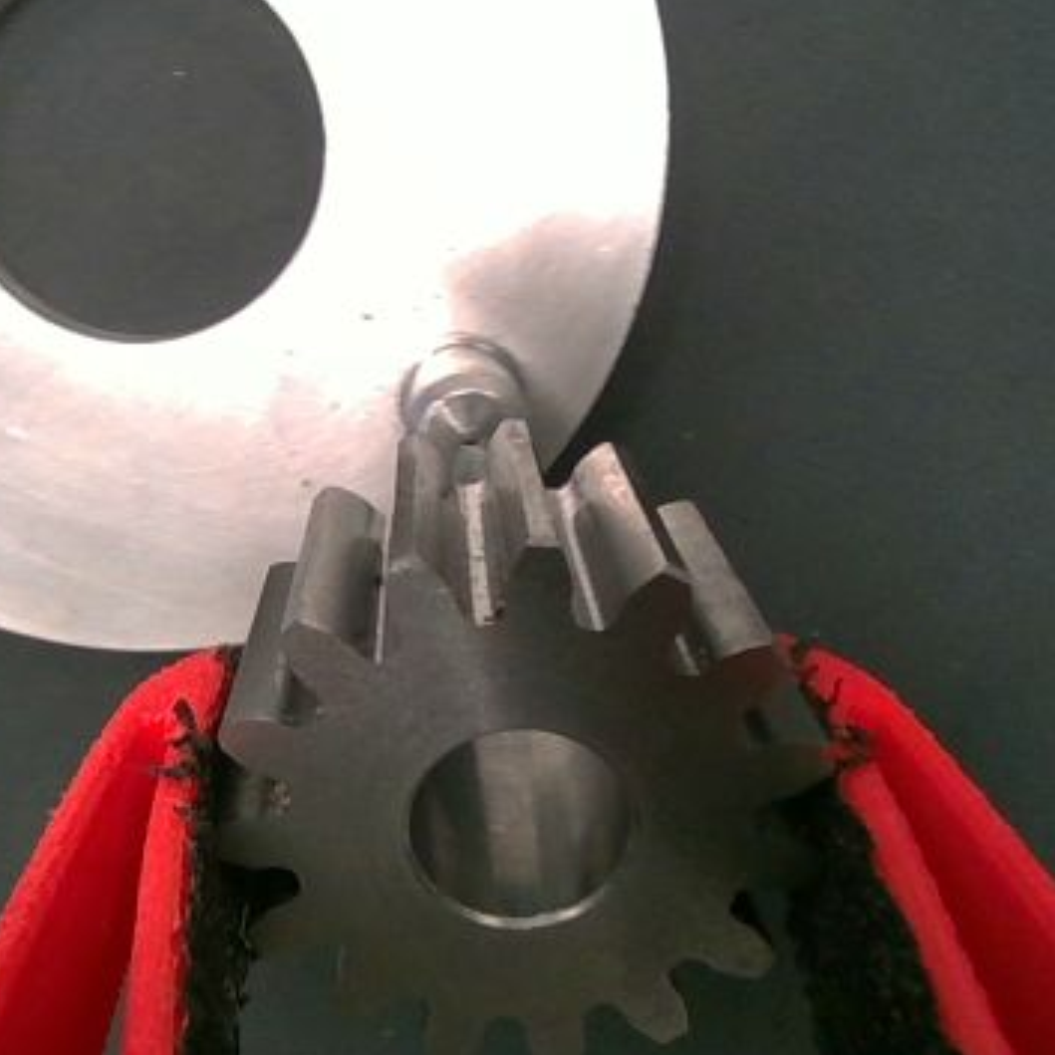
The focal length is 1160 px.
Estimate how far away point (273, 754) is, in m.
0.076
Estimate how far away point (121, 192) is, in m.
0.153
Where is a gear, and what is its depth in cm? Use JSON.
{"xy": [518, 724], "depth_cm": 7.5}
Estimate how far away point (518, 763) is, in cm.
8.6
